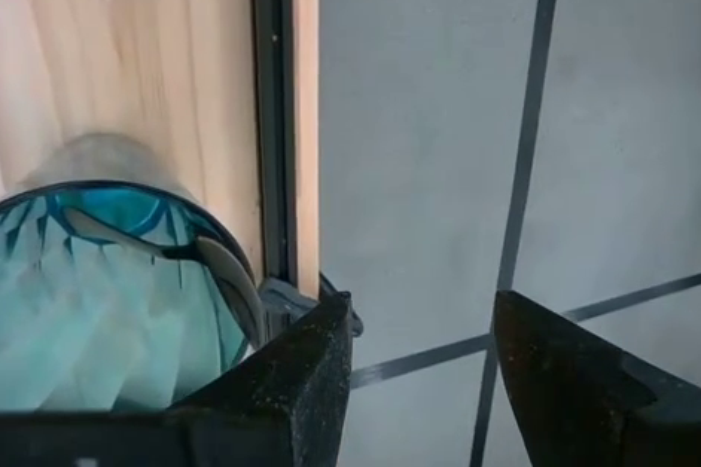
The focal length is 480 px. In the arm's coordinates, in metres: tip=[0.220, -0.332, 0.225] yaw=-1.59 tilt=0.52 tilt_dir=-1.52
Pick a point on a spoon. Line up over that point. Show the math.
Spoon: pixel (226, 274)
Going straight down, the gripper lands at: (215, 152)
Offset right in the picture ≈ -0.029 m, ignoring height (the point only appears right of the landing spot because of the viewpoint)
Offset up in the picture ≈ -0.015 m
Picture right, in the arm's axes = (cos(yaw), sin(yaw)) = (cos(-1.59), sin(-1.59)) = (-0.019, -1.000)
Picture up, in the arm's axes = (-sin(yaw), cos(yaw)) = (1.000, -0.019)
Move = offset right × picture right + offset up × picture up = -0.029 × (-0.019, -1.000) + (-0.015) × (1.000, -0.019) = (-0.014, 0.029) m
New position = tip + move = (0.220, -0.332) + (-0.014, 0.029) = (0.206, -0.303) m
Length of the move = √((-0.014)² + 0.029²) = 0.032 m
Already lined up (within 0.02 m)? 0.032 ≥ 0.02, so no
